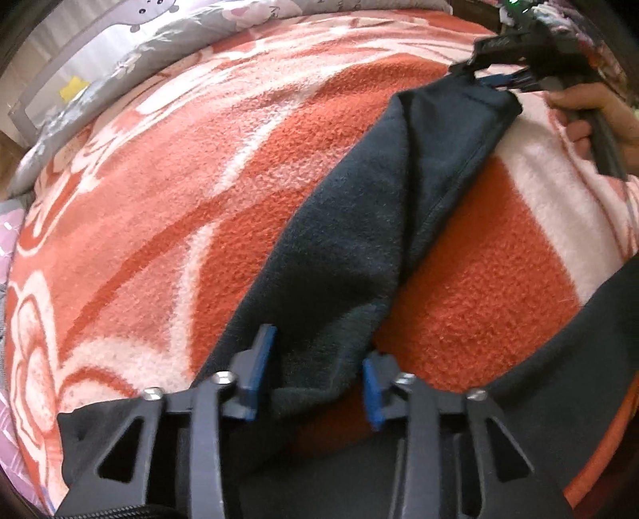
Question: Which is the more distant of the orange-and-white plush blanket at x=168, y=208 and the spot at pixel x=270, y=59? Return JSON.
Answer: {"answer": "spot at pixel x=270, y=59"}

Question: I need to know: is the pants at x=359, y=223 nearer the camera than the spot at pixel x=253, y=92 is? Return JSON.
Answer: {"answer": true}

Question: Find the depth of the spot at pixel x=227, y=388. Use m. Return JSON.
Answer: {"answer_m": 0.074}

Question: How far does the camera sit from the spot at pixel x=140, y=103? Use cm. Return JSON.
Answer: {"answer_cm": 39.4}

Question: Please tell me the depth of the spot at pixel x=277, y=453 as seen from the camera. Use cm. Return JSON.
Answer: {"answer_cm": 10.3}

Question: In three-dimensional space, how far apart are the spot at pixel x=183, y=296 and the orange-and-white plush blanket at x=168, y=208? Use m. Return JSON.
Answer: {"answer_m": 0.109}

